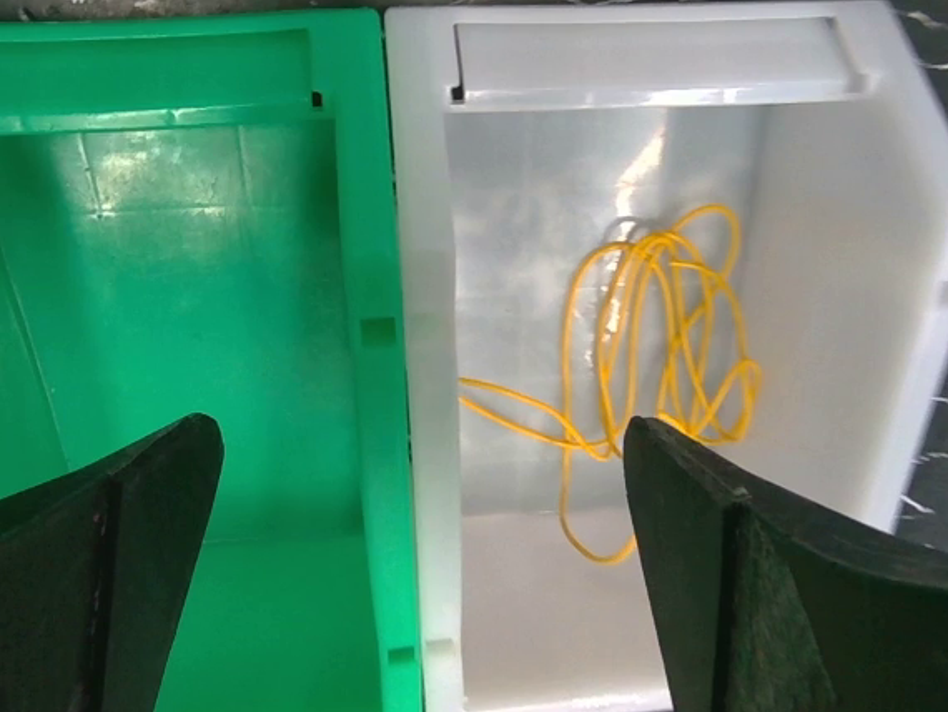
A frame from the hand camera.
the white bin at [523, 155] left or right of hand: right
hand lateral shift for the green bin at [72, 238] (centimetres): left: 9.9
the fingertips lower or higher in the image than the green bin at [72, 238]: lower
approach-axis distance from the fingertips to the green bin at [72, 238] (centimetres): 7.0
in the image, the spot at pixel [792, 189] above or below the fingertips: above
